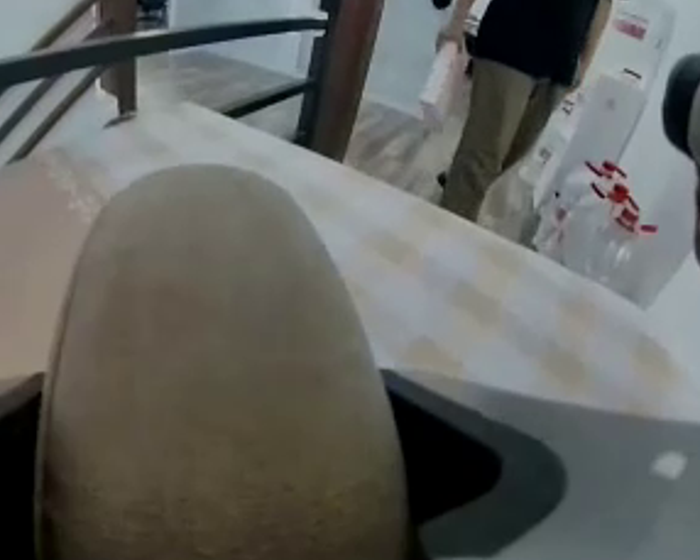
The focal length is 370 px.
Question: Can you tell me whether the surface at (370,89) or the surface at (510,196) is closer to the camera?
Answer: the surface at (510,196)

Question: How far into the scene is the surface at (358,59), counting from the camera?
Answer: about 115cm

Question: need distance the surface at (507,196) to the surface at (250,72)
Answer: about 250cm

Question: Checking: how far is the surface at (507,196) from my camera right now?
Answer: about 236cm

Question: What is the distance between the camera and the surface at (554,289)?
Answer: about 32cm

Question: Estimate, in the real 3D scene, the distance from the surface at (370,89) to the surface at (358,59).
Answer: about 216cm

